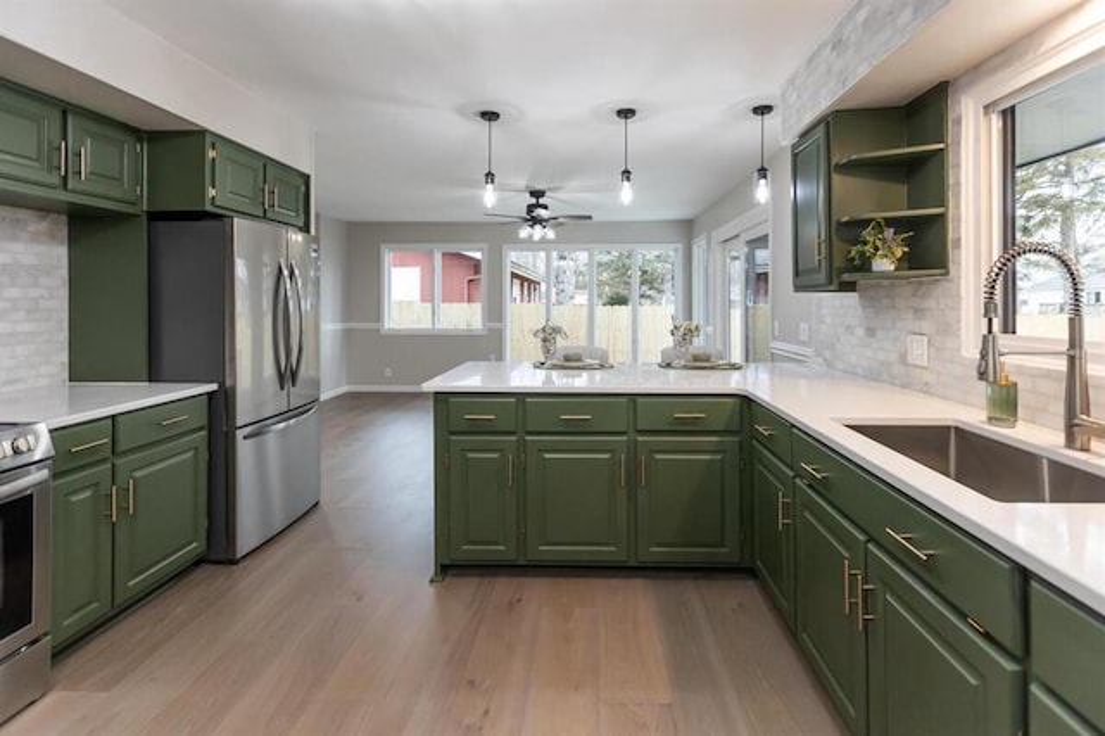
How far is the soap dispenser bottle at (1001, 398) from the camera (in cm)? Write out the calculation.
Edge pixels: (1002, 362), (1002, 427)
True size ≈ 18.9 cm
Size in the image = 427 - 362 = 65 px
Focal length ≈ 660 px
Depth = focal length × true size / size in the image = 660 × 18.9 / 65 = 191.9 cm
